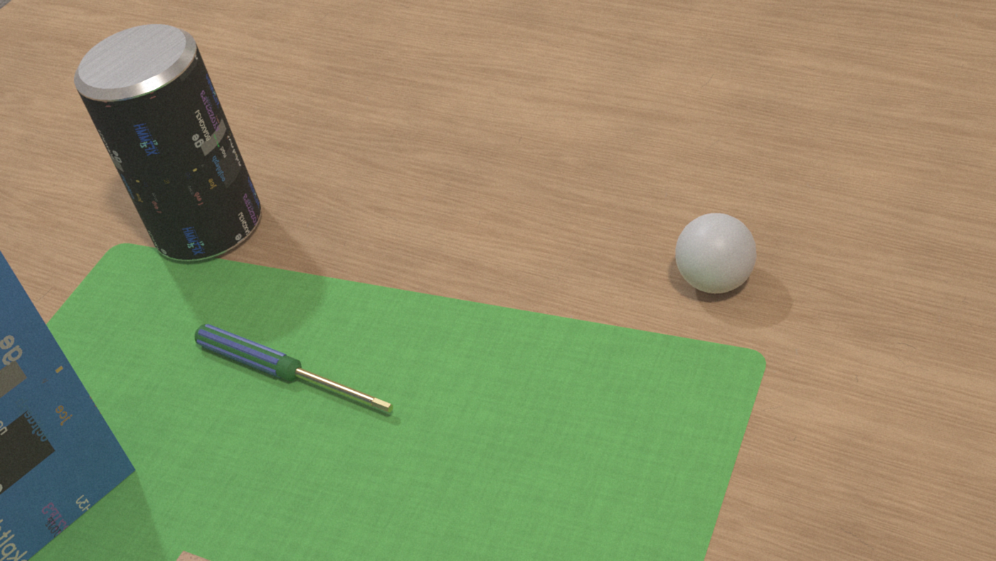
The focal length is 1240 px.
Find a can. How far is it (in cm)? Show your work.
Pixel: (169, 140)
Edge pixels: (119, 32), (228, 251)
Span in pixels = sqrt((228 - 119)^2 + (251 - 32)^2) = 245 px
True span: about 13.3 cm
Depth = focal length * true span / span in pixels = 1240 * 13.3 / 245 = 67.3 cm
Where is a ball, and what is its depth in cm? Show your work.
Pixel: (716, 253)
Edge pixels: (675, 253), (755, 253)
Span in pixels = 755 - 675 = 80 px
True span: about 3.9 cm
Depth = focal length * true span / span in pixels = 1240 * 3.9 / 80 = 60.5 cm
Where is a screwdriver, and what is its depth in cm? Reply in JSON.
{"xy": [274, 362], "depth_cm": 62.7}
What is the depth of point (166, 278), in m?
0.71
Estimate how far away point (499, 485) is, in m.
0.56
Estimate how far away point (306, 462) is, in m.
0.59
